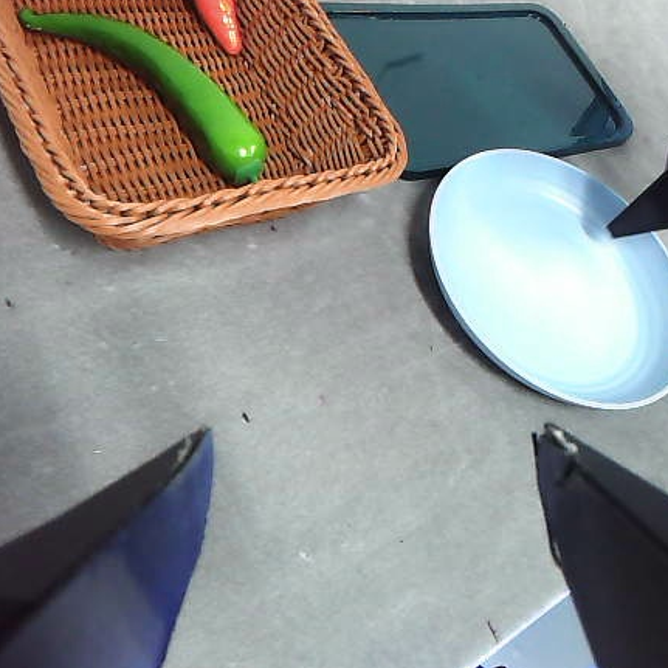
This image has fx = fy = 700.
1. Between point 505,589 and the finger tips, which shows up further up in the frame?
the finger tips
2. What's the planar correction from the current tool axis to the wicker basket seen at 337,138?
left by 2.5 cm, then up by 1.9 cm
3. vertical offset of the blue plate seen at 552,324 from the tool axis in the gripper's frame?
down by 10.1 cm
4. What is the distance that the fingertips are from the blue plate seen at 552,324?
35.8 cm
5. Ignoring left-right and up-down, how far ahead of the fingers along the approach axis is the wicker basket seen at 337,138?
32.3 cm
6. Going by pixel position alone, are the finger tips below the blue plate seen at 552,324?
yes
